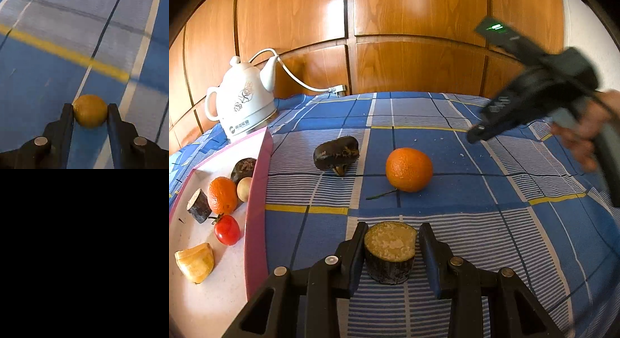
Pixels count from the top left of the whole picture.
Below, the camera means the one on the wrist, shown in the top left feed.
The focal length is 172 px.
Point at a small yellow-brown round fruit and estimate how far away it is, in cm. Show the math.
Location: (90, 114)
Endpoints: (73, 110), (107, 112)
Apparent size = sqrt((107 - 73)^2 + (112 - 110)^2) = 34 px
Actual size ≈ 2.3 cm
Distance = focal length * actual size / apparent size = 172 * 2.3 / 34 = 11.6 cm
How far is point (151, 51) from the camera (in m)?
0.15
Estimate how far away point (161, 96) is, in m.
0.14
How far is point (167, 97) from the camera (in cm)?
13.7
